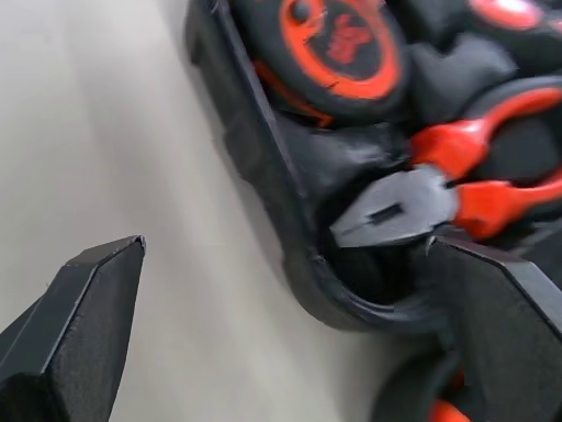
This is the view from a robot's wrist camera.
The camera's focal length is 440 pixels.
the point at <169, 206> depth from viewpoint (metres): 0.142
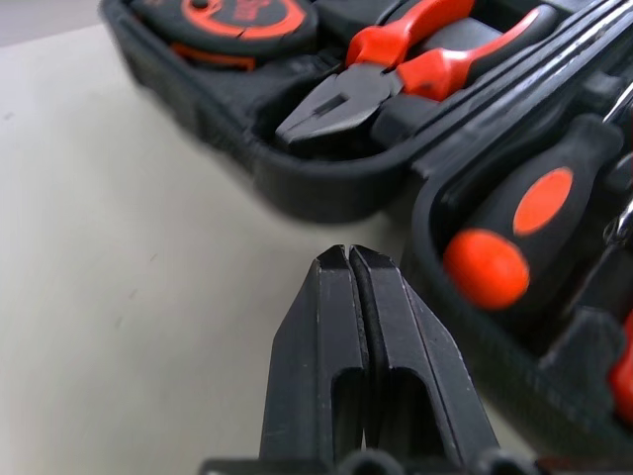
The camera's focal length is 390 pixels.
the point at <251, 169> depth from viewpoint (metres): 0.119
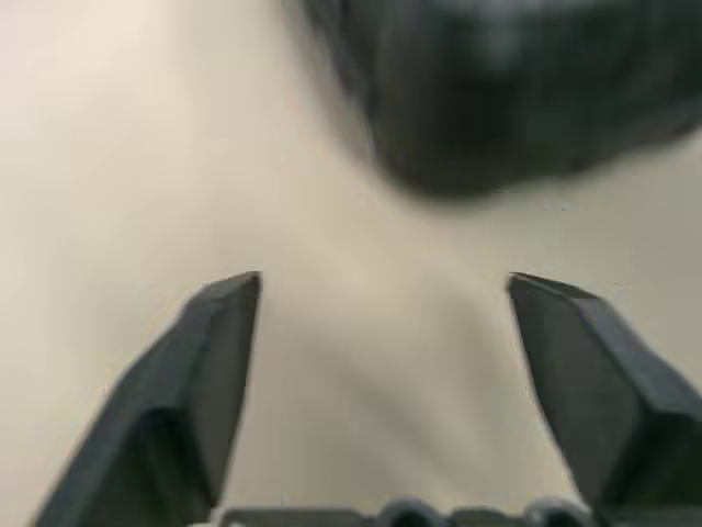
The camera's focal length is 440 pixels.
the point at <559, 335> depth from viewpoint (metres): 0.079
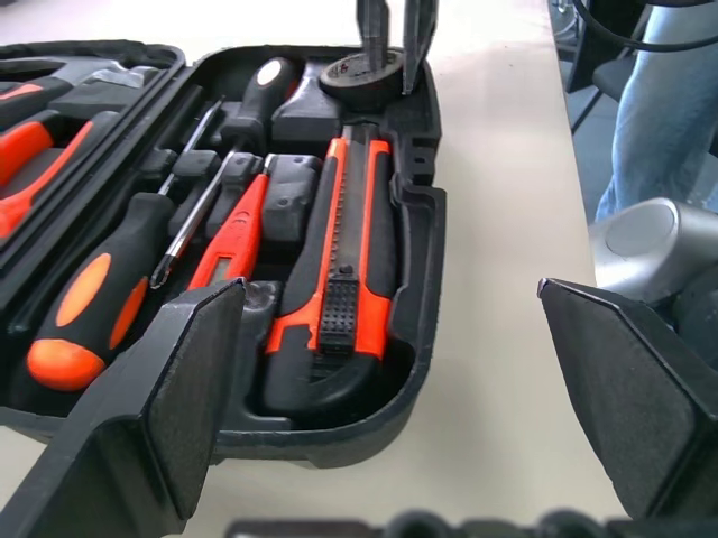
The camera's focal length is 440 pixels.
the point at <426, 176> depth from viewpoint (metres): 0.179
